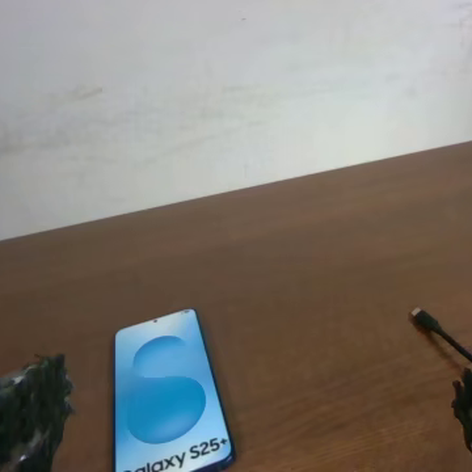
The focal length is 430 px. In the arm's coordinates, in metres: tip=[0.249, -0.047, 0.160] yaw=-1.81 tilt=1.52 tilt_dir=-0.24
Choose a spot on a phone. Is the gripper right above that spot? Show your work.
Phone: pixel (172, 432)
Where the gripper would land: below the picture
Error right in the picture ≈ -0.087 m
Error up in the picture ≈ 0.118 m
Picture right, in the arm's axes = (cos(yaw), sin(yaw)) = (cos(-1.81), sin(-1.81)) = (-0.237, -0.972)
Picture up, in the arm's axes = (-sin(yaw), cos(yaw)) = (0.972, -0.237)
Move = error right × picture right + error up × picture up = -0.087 × (-0.237, -0.972) + 0.118 × (0.972, -0.237) = (0.135, 0.057) m
Goal = tip + move = (0.249, -0.047) + (0.135, 0.057) = (0.384, 0.010) m
Distance to move = √(0.135² + 0.057²) = 0.147 m
Lined up (within 0.02 m)? 0.147 ≥ 0.02, so no
